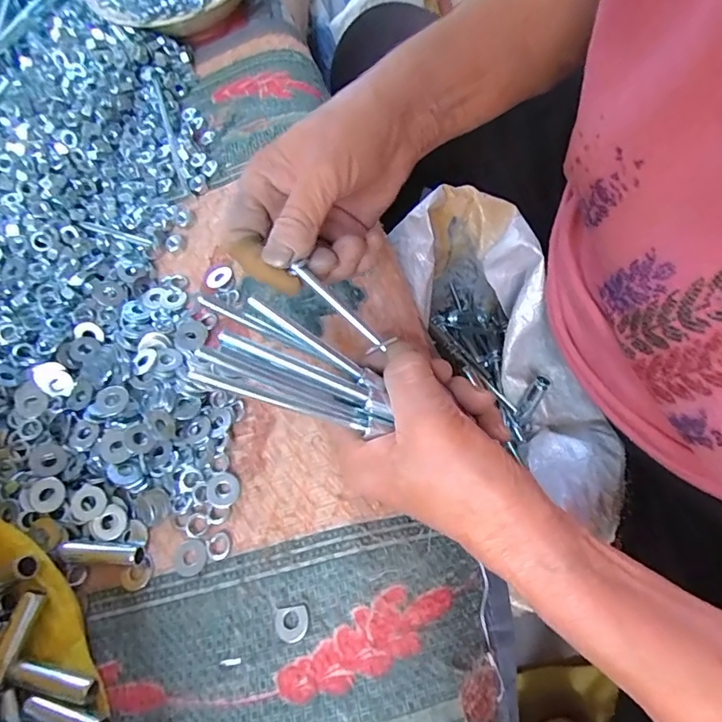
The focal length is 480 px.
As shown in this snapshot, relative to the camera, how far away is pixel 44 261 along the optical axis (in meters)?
0.34

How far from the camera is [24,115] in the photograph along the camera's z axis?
1.263 feet

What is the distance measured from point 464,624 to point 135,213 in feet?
1.16

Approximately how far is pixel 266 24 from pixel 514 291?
13.54 inches

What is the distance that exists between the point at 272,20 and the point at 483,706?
0.56 meters

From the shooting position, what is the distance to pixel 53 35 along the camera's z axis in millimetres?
445

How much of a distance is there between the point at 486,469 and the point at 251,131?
1.075ft

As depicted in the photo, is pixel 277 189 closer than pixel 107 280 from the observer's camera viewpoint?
Yes

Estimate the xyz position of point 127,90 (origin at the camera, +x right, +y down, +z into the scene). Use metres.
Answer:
(-0.198, -0.228, 0.410)

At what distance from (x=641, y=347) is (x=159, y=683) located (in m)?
0.30

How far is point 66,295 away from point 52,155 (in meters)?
0.13

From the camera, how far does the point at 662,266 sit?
0.23 meters

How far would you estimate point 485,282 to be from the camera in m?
0.49

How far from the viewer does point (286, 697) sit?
0.22 m

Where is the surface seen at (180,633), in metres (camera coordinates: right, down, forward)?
(-0.092, 0.138, 0.245)

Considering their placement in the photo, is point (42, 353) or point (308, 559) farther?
point (42, 353)

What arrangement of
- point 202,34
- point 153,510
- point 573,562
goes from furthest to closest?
point 202,34
point 153,510
point 573,562

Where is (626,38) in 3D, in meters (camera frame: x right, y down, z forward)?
(0.124, -0.151, 0.226)

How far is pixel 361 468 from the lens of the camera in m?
0.22

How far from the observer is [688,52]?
19.5cm

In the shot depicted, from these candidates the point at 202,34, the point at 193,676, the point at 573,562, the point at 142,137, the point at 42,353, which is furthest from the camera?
the point at 202,34

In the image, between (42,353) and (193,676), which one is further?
(42,353)

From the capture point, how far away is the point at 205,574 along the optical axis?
25.5 cm
